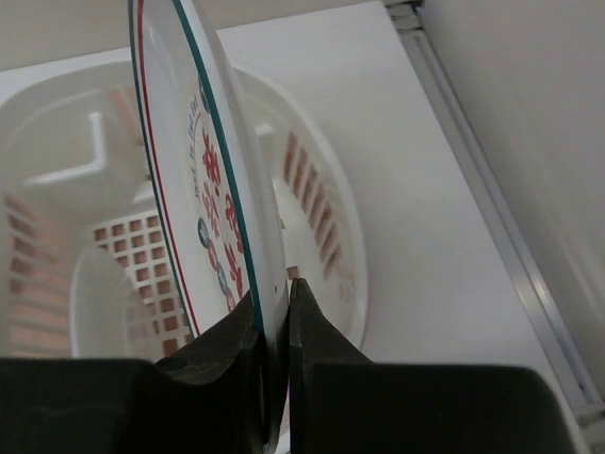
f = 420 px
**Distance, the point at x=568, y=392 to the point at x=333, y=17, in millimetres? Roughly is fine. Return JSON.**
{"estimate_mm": 619}

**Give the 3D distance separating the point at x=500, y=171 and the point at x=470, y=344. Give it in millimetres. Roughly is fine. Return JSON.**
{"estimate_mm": 254}

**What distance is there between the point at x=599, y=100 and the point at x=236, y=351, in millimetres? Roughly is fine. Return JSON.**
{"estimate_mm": 500}

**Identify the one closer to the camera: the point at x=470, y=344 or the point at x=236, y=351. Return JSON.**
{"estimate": "point at x=236, y=351"}

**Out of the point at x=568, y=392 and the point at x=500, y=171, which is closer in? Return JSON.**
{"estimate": "point at x=568, y=392"}

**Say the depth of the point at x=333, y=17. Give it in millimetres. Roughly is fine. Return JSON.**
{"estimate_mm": 671}

